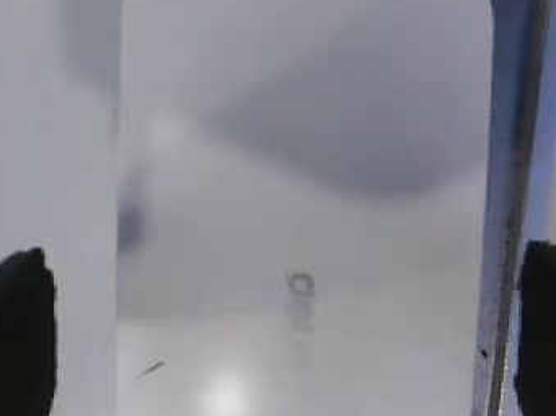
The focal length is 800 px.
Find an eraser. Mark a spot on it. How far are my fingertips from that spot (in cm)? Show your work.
Where the fingertips would meet: pixel (284, 297), depth ~ 12.1 cm
Eraser: pixel (305, 256), depth ~ 13.7 cm
Forward = object depth - fingertip depth = 13.7 - 12.1 = 1.6 cm
Right of the fingertips ~ 0.3 cm
Down from the fingertips ~ -0.4 cm
Total distance = sqrt(forward**2 + right**2 + down**2) = sqrt(1.6**2 + 0.3**2 + (-0.4)**2) = 1.7 cm
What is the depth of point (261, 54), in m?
0.135
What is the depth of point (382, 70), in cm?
13.6
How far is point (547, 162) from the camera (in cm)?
17.1
